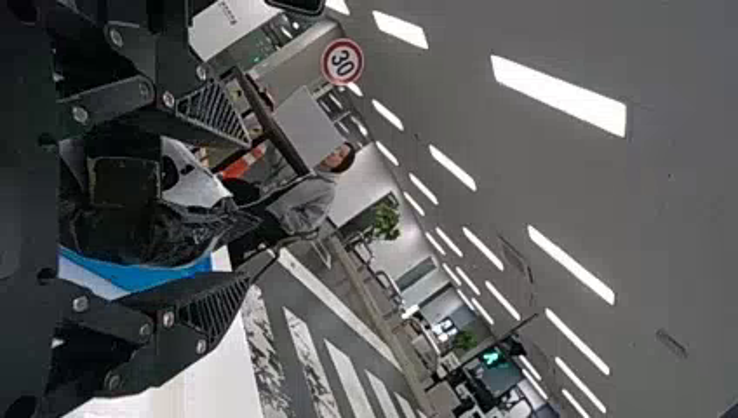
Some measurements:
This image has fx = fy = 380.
**Question:** Please determine whether the spot at <375, 249> is closer to the camera than the spot at <688, 206>. Reply YES or NO.
**Answer:** NO

**Question:** Depth-wise, the spot at <657, 397> or the spot at <194, 269>: which comes first?
**Answer:** Going with the spot at <194, 269>.

**Question:** What distance separates the spot at <462, 56> from the camera in m?
**Answer:** Roughly 3.71 m from the viewpoint.

**Question:** Depth reading at the spot at <362, 324> in m?
**Answer:** 6.21 m from the camera.

**Question:** How far is the spot at <462, 56> located from the spot at <662, 119> in m?
**Answer:** I'd say 1.99 m.

**Question:** please estimate depth for the spot at <662, 119>
Answer in m.
**Answer:** About 2.17 m from the camera.

